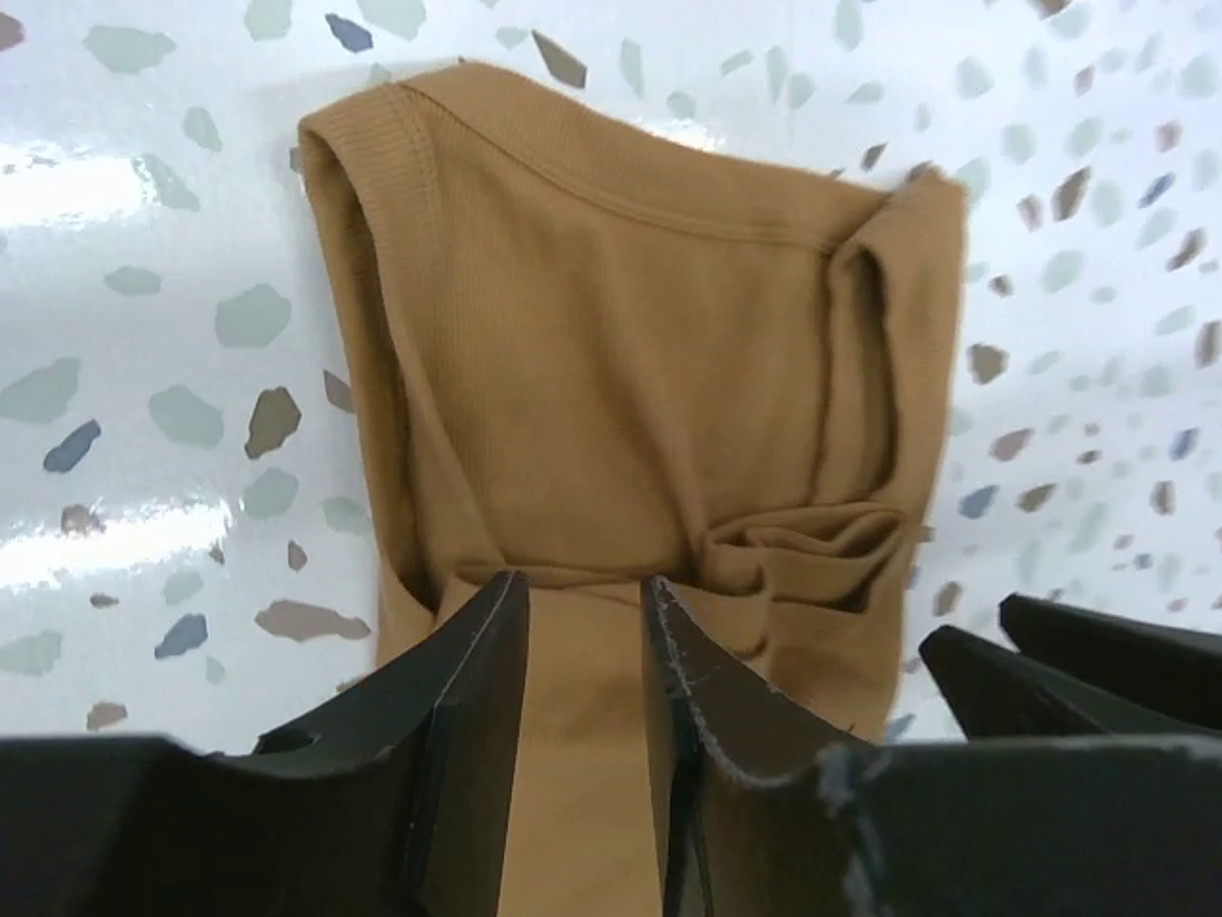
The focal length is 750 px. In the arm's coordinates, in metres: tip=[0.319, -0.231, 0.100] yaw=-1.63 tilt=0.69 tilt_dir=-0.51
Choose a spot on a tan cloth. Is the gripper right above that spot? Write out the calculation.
Tan cloth: pixel (642, 354)
Going straight down, the gripper lands at: (504, 491)
Gap right in the picture: about 0.042 m
Gap up in the picture: about 0.039 m
Picture right, in the arm's axes = (cos(yaw), sin(yaw)) = (cos(-1.63), sin(-1.63)) = (-0.059, -0.998)
Picture up, in the arm's axes = (-sin(yaw), cos(yaw)) = (0.998, -0.059)
Move = gap right * picture right + gap up * picture up = 0.042 * (-0.059, -0.998) + 0.039 * (0.998, -0.059) = (0.036, -0.044) m
New position = tip + move = (0.319, -0.231) + (0.036, -0.044) = (0.355, -0.275) m
Distance to move = sqrt(0.036^2 + (-0.044)^2) = 0.057 m
Lined up (within 0.02 m)? 0.057 >= 0.02, so no
